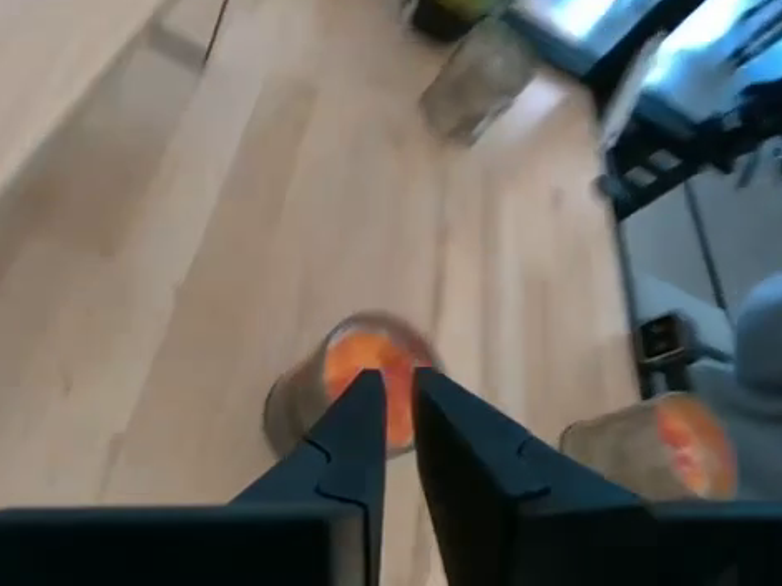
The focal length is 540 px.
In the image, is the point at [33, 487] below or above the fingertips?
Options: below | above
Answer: below
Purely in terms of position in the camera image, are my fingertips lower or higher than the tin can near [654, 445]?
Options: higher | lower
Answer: higher
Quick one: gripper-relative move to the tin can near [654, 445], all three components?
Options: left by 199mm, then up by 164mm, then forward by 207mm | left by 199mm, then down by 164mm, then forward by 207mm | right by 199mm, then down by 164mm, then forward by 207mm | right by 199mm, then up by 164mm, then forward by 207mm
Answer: right by 199mm, then down by 164mm, then forward by 207mm
